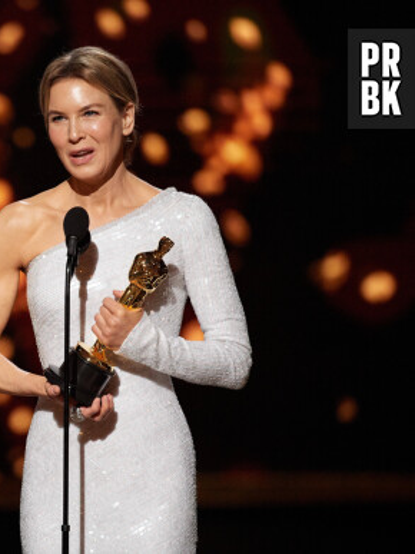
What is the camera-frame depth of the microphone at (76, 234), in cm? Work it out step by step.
Opposite edges: (73, 206), (76, 256)
True span across the view ~ 8.6 cm
Span in pixels = sqrt((76 - 73)**2 + (256 - 206)**2) = 50 px
Focal length ~ 8590 px
Depth = focal length * true span / span in pixels = 8590 * 8.6 / 50 = 1477.5 cm
